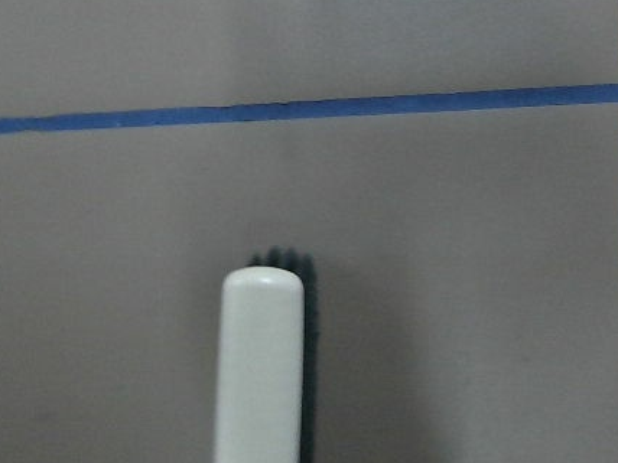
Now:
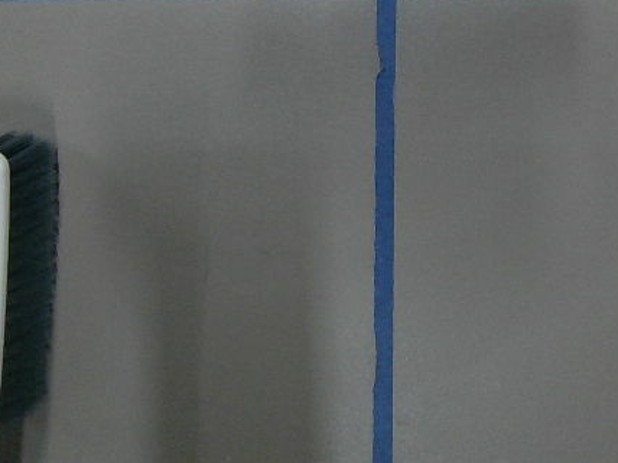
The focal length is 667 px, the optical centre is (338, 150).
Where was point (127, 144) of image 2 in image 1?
[384, 253]
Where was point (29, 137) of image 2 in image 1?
[293, 252]
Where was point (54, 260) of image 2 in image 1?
[315, 368]
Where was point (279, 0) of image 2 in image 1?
[529, 110]
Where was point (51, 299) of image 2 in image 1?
[313, 407]
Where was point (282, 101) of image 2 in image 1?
[537, 207]
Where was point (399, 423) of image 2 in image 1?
out of view
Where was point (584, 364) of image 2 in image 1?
out of view
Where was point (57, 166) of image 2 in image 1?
[315, 276]
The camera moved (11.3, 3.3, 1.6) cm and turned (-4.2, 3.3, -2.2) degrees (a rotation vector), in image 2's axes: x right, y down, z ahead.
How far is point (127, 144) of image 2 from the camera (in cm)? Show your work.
Same point in image 1: (384, 253)
Lens distortion: small
Corrected for the turn = (384, 253) rotated by (4.2, -3.3, 2.2) degrees = (342, 204)
Shift in x = 342 - 127 = 215 px
Pixels from centre = 342 - 338 = 4 px
Depth = (focal length × move right - pixels from centre × move ahead) / shift = (667 × 11.3 - 4 × 1.6) / 215 = (7537.1 - 6.4) / 215 = 7530.7 / 215 = 35.0 cm
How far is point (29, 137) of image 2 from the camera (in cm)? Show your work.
Same point in image 1: (293, 252)
Lens distortion: small
Corrected for the turn = (293, 252) rotated by (4.2, -3.3, 2.2) degrees = (252, 200)
Shift in x = 252 - 29 = 223 px
Pixels from centre = 252 - 338 = -86 px
Depth = (focal length × move right - pixels from centre × move ahead) / shift = (667 × 11.3 - (-86) × 1.6) / 223 = (7537.1 - (-137.6)) / 223 = 7674.7 / 223 = 34.4 cm
